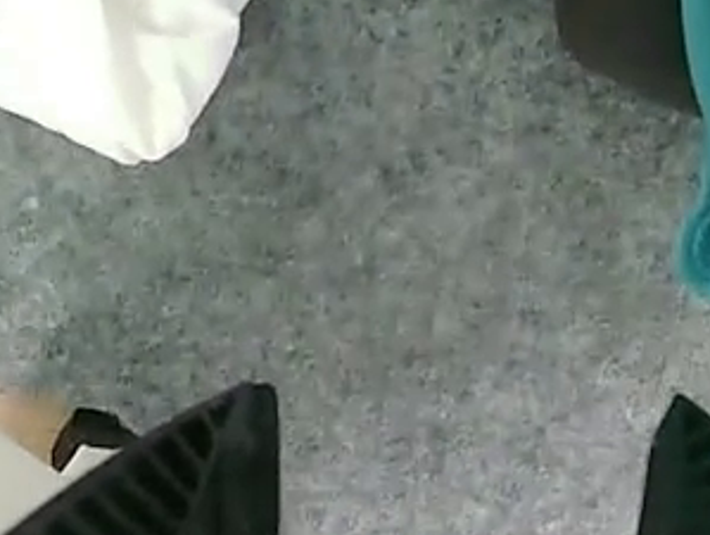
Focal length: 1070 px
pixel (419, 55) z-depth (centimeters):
18.9
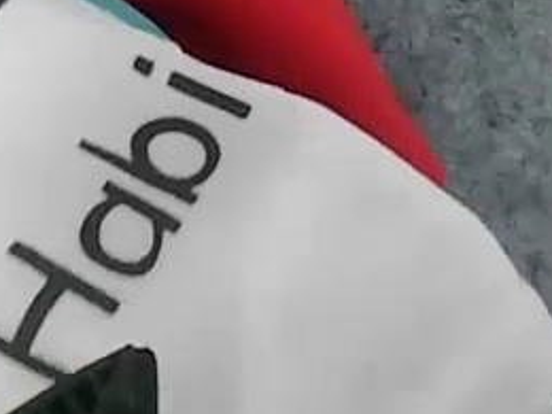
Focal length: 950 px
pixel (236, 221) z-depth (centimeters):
14.9
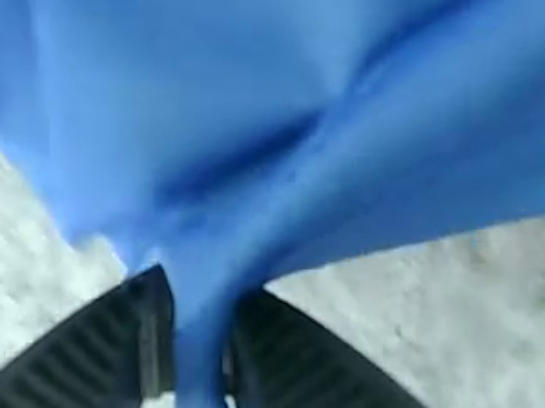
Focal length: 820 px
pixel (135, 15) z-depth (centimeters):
14.1
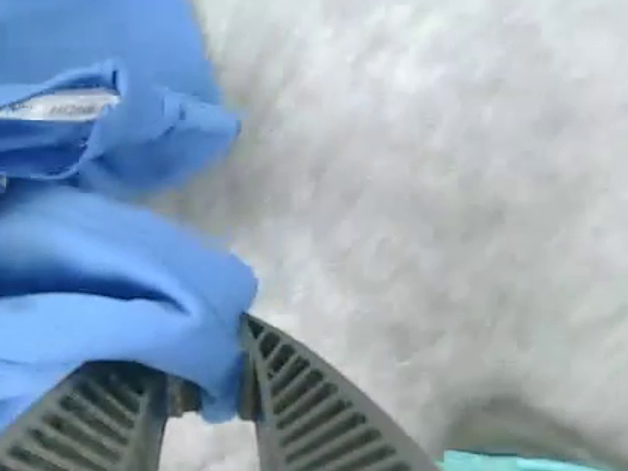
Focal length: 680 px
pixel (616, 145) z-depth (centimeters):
32.5
